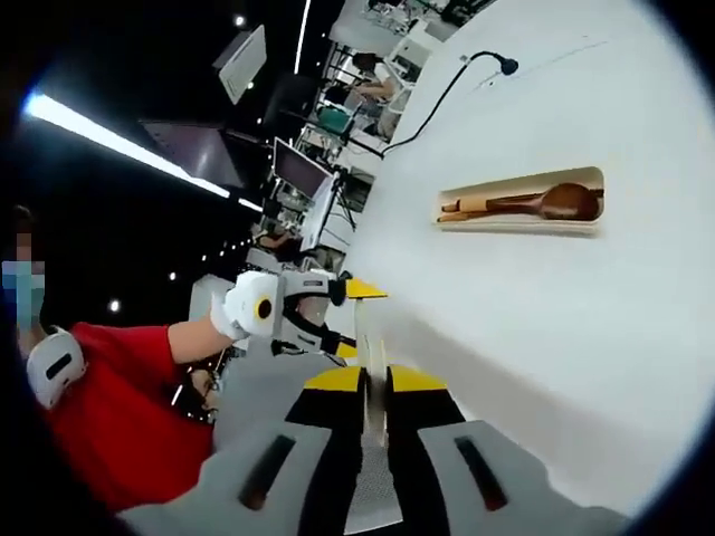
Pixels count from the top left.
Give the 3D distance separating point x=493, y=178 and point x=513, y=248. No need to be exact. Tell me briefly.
Around 4 in, point to point.
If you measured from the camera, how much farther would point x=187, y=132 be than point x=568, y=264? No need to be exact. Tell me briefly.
Around 13 in deeper.
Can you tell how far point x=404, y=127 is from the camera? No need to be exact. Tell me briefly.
Roughly 27 in.
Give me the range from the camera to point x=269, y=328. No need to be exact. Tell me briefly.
Looks like 10 in.
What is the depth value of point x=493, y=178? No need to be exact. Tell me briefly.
Close to 10 in.
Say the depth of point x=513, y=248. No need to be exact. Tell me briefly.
Its depth is about 8 in.
